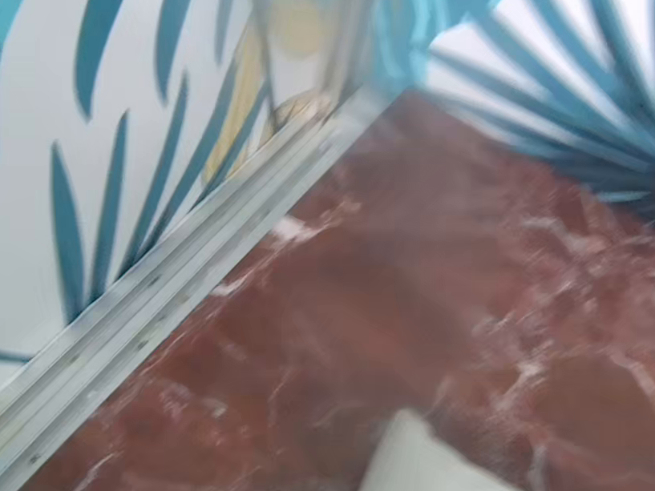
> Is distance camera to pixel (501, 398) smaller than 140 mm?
no
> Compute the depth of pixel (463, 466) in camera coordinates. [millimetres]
233 mm
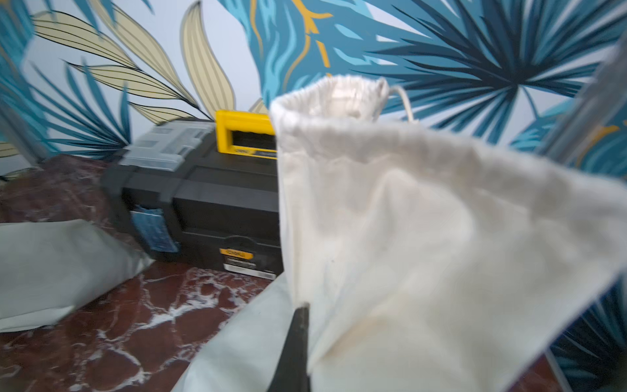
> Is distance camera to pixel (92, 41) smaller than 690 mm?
yes
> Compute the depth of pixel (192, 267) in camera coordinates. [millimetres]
394 mm
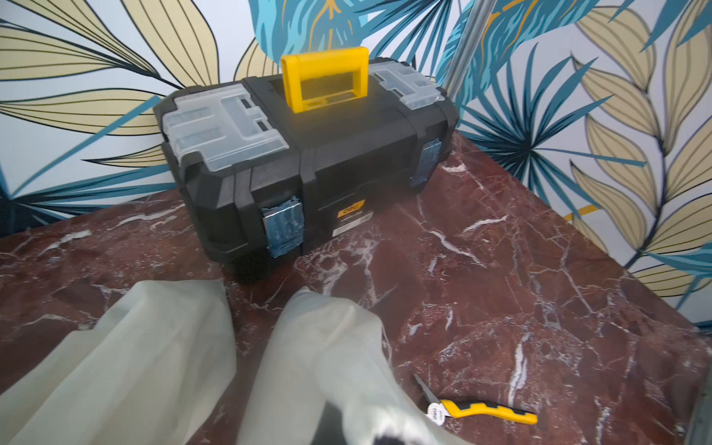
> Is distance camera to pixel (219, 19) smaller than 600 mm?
yes
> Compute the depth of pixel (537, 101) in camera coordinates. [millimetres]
578 mm
